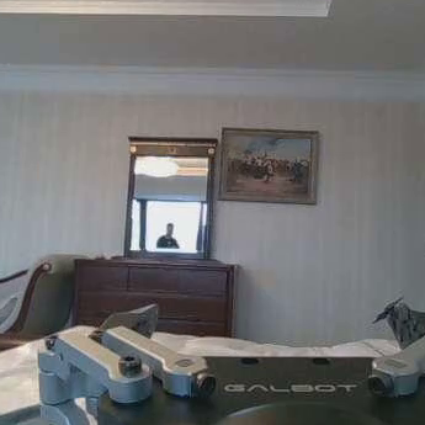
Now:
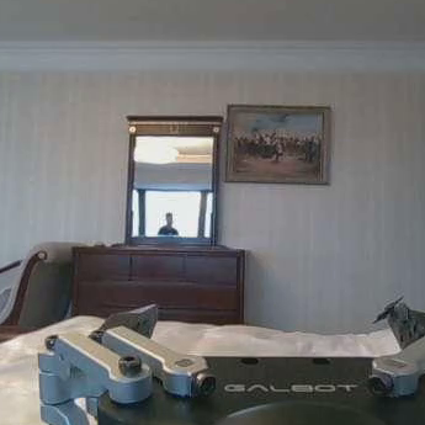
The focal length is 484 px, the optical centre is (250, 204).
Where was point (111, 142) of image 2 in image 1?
[113, 161]
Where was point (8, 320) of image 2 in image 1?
[13, 326]
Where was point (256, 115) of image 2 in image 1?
[249, 138]
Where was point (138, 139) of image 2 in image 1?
[138, 159]
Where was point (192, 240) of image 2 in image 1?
[187, 255]
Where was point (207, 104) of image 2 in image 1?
[203, 126]
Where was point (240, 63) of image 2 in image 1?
[235, 89]
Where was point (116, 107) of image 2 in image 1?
[118, 128]
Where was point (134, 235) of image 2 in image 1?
[133, 249]
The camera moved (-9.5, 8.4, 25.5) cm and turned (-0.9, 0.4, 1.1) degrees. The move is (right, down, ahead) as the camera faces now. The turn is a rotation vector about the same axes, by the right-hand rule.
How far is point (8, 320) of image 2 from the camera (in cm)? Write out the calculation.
In image 1: (13, 326)
Lens distortion: small
Corrected for the turn = (13, 326) rotated by (0.9, -0.4, -1.1) degrees = (12, 323)
Disparity in x = 12 - 8 = 4 px, too small to triangulate
Depth ≈ 303.0 cm
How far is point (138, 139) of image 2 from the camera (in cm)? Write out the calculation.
In image 1: (138, 159)
Lens distortion: small
Corrected for the turn = (138, 159) rotated by (0.9, -0.4, -1.1) degrees = (133, 153)
Disparity in y = 153 - 139 = 14 px
Pixels from centre = 153 - 204 = -51 px
Depth = (focal length * move down - pixels from centre * move ahead) / disparity = (484 * 8.4 - (-51) * 25.5) / 14 = (4065.6 - (-1300.5)) / 14 = 5366.1 / 14 = 383.3 cm
